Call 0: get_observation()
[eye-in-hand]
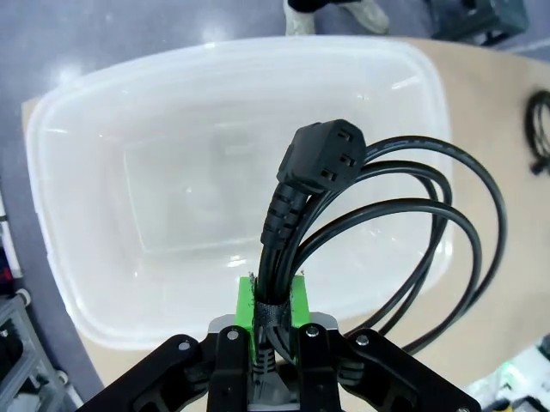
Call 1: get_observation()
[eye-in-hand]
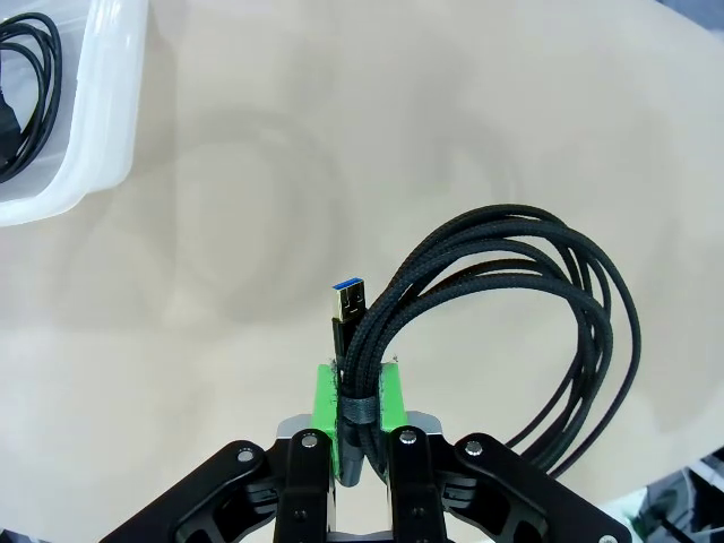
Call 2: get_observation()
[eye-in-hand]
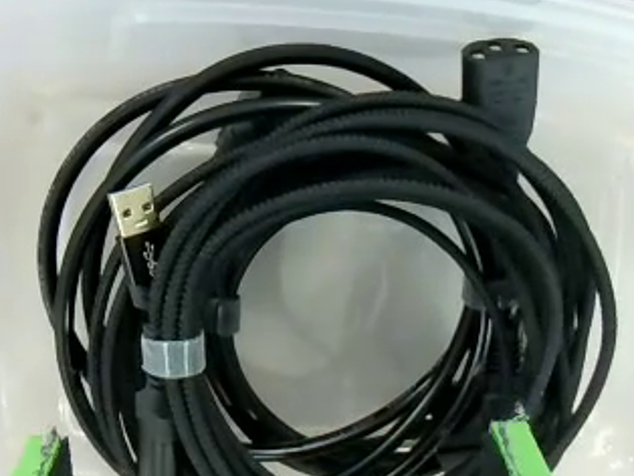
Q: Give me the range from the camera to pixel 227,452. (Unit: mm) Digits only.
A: 214
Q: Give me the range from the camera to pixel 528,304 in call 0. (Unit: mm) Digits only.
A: 450
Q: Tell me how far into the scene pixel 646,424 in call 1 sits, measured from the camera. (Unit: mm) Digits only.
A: 377
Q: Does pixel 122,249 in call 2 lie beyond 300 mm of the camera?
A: no
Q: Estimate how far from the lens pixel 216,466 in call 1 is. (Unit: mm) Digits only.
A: 91
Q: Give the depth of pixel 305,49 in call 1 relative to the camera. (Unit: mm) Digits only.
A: 268
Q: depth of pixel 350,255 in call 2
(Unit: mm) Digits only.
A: 294
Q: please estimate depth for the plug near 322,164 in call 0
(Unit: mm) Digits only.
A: 117
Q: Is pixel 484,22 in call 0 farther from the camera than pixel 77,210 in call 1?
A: yes
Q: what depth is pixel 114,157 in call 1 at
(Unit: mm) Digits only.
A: 242
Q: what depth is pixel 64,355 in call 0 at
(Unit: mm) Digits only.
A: 1228
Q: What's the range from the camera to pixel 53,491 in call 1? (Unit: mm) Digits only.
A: 289
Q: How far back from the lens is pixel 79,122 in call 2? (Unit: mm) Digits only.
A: 259
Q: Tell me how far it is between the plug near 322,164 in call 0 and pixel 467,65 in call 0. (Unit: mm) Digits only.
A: 376
